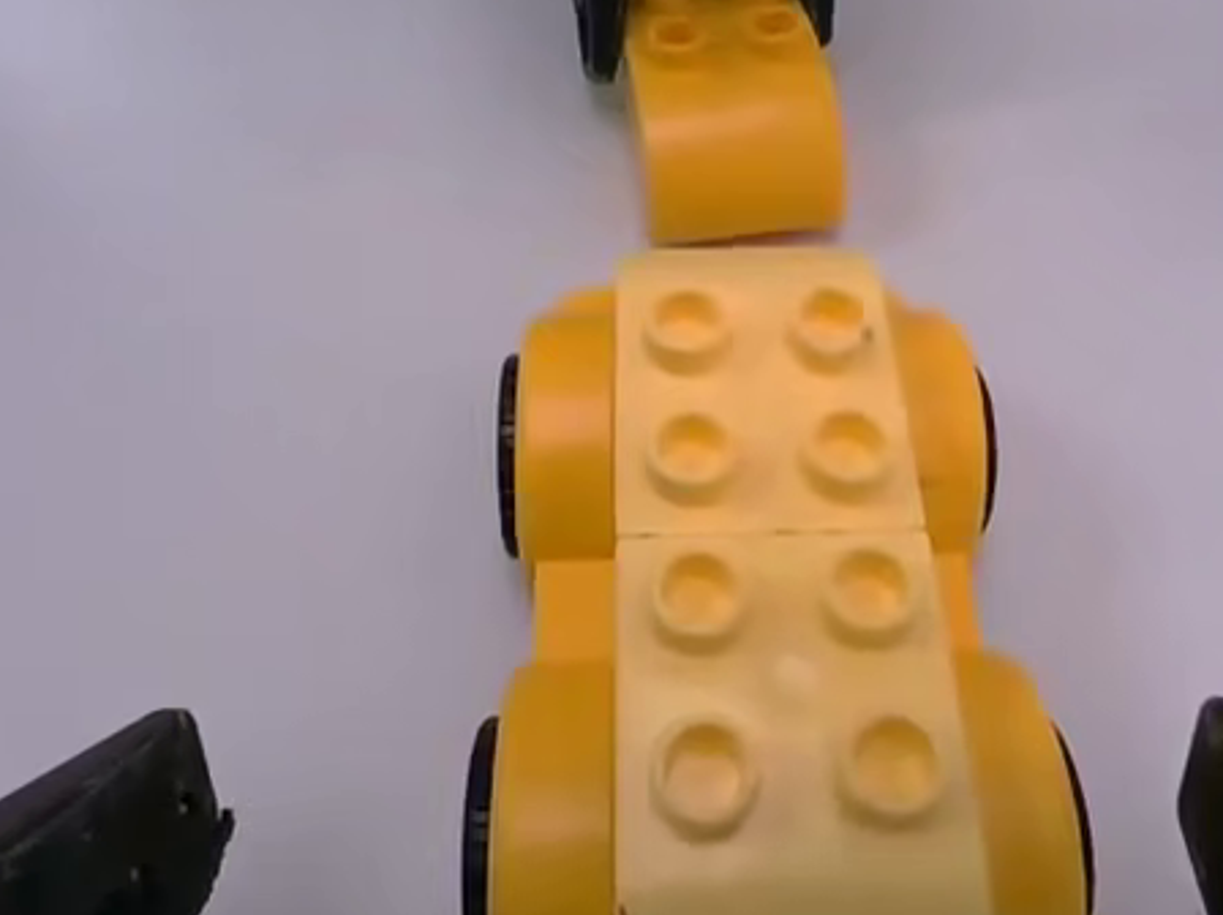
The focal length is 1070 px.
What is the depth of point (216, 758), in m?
0.131
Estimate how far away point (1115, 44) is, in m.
0.217
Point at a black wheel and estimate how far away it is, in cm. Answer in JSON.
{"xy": [480, 777], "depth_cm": 10.3}
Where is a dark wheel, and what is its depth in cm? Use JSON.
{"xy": [1079, 799], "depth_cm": 10.3}
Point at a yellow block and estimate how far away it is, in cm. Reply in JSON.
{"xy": [734, 104], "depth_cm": 16.8}
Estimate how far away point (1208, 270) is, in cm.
18.2
